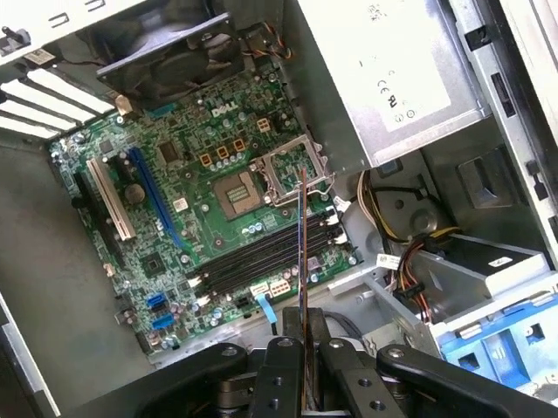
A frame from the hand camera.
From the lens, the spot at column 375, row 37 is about 20.8cm away.
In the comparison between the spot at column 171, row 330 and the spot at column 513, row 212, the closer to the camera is the spot at column 513, row 212.
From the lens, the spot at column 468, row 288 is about 24.1cm away.
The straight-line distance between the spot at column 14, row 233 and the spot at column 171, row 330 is 17.0cm.
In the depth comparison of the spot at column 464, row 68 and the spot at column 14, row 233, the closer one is the spot at column 464, row 68.
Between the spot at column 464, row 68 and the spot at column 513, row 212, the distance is 10.4cm.
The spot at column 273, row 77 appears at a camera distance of 34.6cm.
